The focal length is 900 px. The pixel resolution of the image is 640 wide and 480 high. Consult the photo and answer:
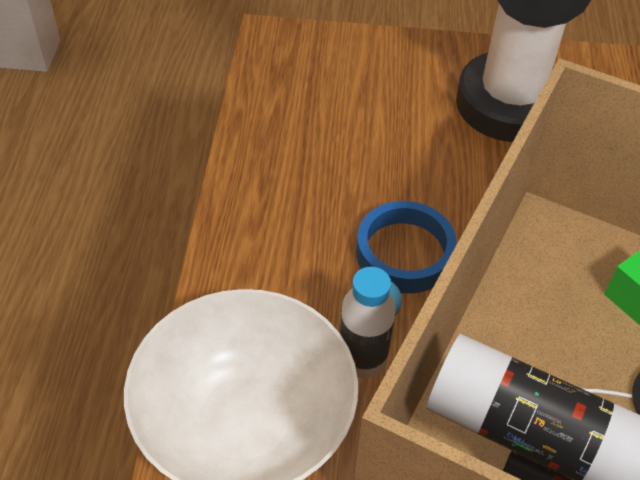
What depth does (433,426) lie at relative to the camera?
757 mm

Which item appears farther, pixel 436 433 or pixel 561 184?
pixel 561 184

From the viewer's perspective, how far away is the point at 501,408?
0.610 meters

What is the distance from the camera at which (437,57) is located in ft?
3.458

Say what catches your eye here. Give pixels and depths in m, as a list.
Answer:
- bowl [241, 389]: 0.774 m

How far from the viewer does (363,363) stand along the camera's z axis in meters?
0.768

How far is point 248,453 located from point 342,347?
0.381ft

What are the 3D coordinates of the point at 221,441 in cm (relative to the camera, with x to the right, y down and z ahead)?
(-8.2, 16.7, 74.3)

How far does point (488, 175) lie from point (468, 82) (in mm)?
111

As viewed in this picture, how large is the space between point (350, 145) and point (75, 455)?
2.712ft

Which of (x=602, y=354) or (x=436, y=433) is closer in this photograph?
(x=436, y=433)

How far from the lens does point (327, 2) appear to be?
7.389ft

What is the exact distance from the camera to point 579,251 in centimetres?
87.7

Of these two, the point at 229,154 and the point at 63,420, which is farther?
the point at 63,420

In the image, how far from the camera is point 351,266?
863 millimetres

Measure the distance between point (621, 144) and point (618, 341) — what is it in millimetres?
180

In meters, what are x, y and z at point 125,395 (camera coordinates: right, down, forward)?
(-0.153, 0.122, 0.706)

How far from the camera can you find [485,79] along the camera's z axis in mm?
967
